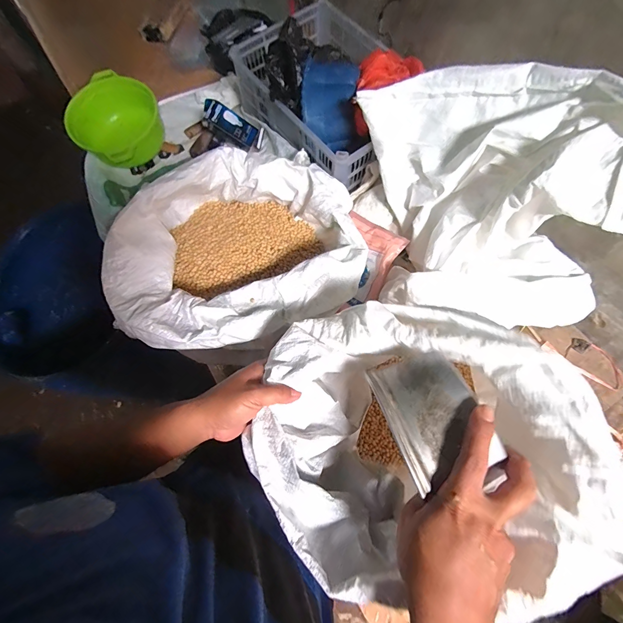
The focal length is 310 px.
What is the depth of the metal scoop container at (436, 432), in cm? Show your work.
Edges: (426, 353), (488, 487)
Real span ≈ 14.3 cm
Span in the image = √((488 - 426)² + (487 - 353)²) = 148 px
Distance = focal length × real span / span in the image = 310 × 14.3 / 148 = 30.0 cm
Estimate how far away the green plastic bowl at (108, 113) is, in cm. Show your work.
Edges: (63, 123), (163, 123)
Real span ≈ 24.7 cm
Span in the image = 163 - 63 = 100 px
Distance = focal length × real span / span in the image = 310 × 24.7 / 100 = 76.6 cm
